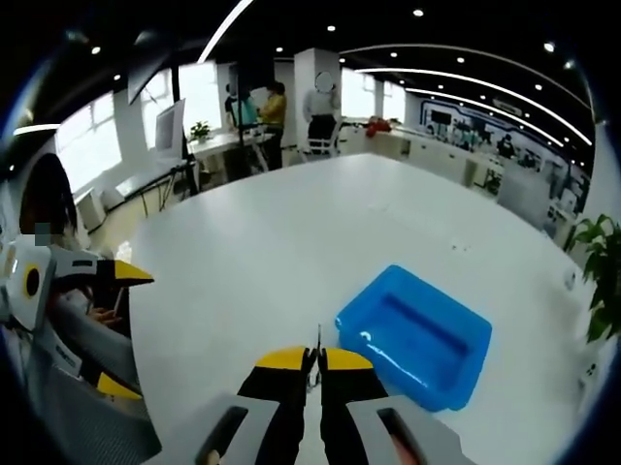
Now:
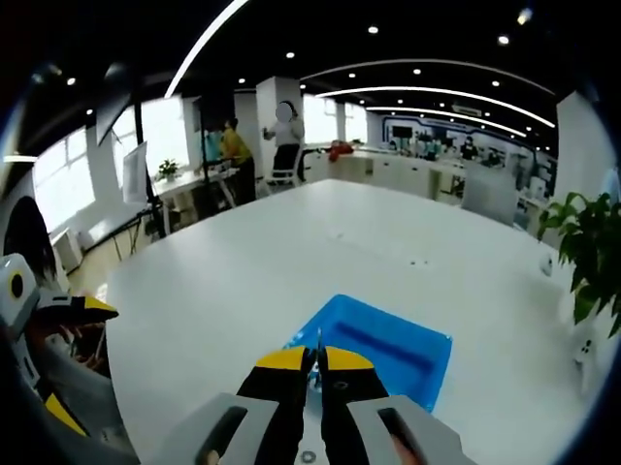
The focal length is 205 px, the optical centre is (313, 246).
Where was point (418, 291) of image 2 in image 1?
[458, 275]
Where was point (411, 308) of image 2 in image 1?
[451, 290]
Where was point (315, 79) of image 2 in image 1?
[355, 55]
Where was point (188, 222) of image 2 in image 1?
[219, 182]
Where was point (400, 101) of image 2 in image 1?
[440, 86]
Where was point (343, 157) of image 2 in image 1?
[381, 134]
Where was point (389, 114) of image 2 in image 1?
[428, 98]
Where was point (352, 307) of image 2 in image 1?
[403, 280]
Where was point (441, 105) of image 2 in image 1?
[482, 97]
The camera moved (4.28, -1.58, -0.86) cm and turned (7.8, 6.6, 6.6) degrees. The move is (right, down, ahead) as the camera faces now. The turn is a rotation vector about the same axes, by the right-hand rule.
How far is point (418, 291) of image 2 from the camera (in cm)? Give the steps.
Match in image 1: (458, 275)
Lens distortion: too large to triangulate
Estimated depth ≈ 33.6 cm
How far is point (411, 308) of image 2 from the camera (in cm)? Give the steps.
Match in image 1: (451, 290)
Lens distortion: too large to triangulate
Estimated depth ≈ 30.2 cm
